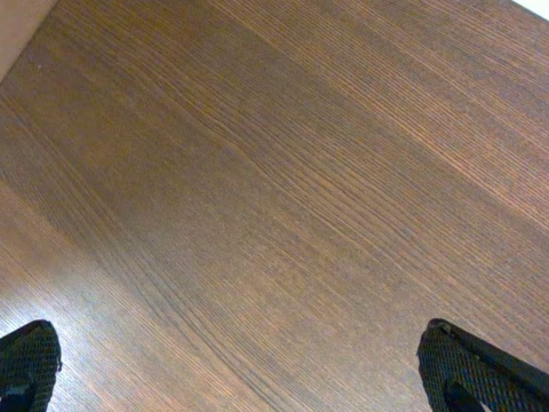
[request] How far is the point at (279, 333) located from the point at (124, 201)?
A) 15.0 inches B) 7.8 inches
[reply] B
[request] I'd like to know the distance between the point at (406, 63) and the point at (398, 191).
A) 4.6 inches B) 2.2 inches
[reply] A
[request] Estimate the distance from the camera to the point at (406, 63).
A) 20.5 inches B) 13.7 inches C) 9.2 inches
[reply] B
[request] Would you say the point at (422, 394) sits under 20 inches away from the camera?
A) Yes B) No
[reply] A
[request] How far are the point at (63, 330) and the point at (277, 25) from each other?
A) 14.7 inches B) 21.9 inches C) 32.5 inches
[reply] A
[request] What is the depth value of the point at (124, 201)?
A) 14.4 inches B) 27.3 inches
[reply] A
